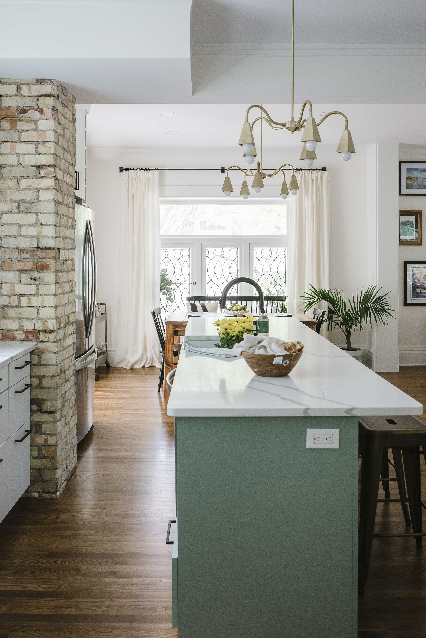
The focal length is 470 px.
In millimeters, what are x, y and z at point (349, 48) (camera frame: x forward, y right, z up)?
(3061, 886, 1755)

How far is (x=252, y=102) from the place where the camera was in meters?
3.30

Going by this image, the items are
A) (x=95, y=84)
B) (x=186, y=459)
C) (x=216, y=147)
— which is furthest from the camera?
(x=216, y=147)

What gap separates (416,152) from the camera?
241 inches

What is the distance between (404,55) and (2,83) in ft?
8.28

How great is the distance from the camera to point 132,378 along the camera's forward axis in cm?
572

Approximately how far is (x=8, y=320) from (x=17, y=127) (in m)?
1.09

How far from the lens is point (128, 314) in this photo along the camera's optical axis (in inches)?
249

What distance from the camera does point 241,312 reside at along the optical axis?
13.1ft

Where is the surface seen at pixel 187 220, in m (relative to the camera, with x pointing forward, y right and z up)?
(6.70, -0.36, 1.40)

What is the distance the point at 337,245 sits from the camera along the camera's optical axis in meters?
6.41

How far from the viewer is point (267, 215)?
667 cm

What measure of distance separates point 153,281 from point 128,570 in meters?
4.56

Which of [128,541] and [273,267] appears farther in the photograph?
[273,267]

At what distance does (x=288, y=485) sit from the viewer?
1.57 m

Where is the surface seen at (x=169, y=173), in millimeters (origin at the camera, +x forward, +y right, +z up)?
(6336, -578, 1962)

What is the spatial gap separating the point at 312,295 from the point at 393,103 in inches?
124

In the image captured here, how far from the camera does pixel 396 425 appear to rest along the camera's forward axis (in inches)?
78.9

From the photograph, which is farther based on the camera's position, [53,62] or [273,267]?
[273,267]

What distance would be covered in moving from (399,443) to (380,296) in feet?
14.2

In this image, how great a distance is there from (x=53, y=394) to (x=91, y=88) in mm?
1857

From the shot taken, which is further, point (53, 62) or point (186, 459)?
point (53, 62)

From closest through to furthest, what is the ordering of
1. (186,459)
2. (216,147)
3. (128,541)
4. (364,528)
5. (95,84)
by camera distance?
(186,459) < (364,528) < (128,541) < (95,84) < (216,147)
